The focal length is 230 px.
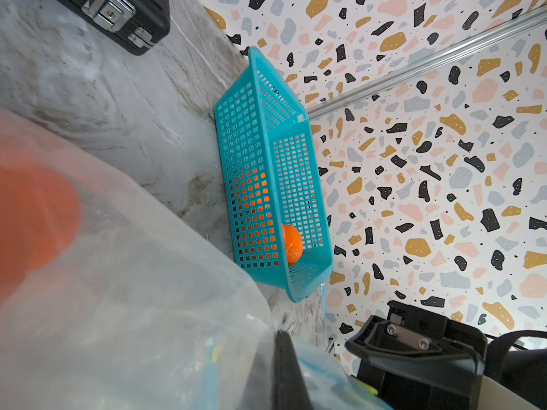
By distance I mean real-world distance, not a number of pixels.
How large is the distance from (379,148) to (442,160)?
0.173 m

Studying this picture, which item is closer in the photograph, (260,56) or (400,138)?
(260,56)

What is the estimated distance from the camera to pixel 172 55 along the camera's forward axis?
334mm

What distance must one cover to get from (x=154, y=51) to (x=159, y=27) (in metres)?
0.070

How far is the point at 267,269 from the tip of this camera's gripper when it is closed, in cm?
22.5

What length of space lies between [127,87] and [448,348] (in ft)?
1.180

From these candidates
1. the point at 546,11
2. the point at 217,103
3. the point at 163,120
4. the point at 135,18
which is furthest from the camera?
the point at 546,11

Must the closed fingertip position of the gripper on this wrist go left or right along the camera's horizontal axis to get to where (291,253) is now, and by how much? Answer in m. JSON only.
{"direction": "right", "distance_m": 0.030}

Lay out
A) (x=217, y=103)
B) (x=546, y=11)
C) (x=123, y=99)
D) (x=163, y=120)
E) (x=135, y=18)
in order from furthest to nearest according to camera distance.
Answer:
1. (x=546, y=11)
2. (x=217, y=103)
3. (x=163, y=120)
4. (x=123, y=99)
5. (x=135, y=18)

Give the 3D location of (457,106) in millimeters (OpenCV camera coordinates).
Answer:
(516, -259, 644)

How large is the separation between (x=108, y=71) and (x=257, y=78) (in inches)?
6.91

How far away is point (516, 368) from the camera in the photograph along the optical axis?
0.169 meters

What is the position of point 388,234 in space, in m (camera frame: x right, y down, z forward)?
(0.359, 0.088, 0.703)

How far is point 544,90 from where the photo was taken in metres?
0.563

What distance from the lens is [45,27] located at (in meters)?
0.205

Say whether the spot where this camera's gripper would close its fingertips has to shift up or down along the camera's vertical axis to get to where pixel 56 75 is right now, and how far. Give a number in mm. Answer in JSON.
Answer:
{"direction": "up", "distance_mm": 158}

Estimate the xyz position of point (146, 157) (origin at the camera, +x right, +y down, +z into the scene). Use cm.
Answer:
(-14.3, -4.9, 26.3)

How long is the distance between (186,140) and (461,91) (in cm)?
75.0

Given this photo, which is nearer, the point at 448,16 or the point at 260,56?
the point at 260,56

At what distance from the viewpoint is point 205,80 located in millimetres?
392

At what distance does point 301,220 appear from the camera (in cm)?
54.0

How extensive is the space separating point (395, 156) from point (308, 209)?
377 millimetres

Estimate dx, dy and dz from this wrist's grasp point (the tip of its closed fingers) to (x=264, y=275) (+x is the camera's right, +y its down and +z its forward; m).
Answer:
(-0.015, 0.040, 0.226)

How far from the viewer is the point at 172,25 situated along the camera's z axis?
34.8 centimetres

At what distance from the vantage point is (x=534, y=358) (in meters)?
0.169

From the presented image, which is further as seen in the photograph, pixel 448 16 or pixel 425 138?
pixel 425 138

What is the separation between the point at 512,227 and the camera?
0.570 meters
